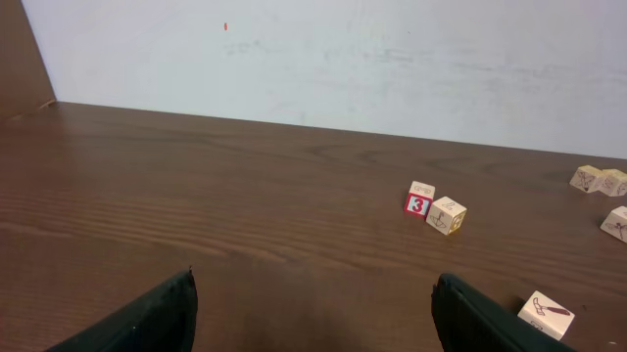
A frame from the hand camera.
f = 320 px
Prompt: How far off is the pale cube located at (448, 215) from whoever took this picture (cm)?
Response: Close to 36 centimeters.

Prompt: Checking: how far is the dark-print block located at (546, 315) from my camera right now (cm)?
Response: Close to 25 centimeters.

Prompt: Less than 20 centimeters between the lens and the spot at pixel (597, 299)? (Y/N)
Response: N.

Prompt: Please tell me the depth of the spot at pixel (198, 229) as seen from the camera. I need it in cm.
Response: The depth is 35 centimeters.

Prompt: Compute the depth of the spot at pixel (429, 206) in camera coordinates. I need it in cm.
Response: Roughly 39 centimeters.

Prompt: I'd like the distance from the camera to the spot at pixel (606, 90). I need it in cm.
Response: Looks like 54 centimeters.

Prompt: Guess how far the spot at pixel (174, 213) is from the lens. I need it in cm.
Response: It's about 37 centimeters away.

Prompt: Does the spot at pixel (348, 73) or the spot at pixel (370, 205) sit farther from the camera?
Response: The spot at pixel (348, 73) is deeper.

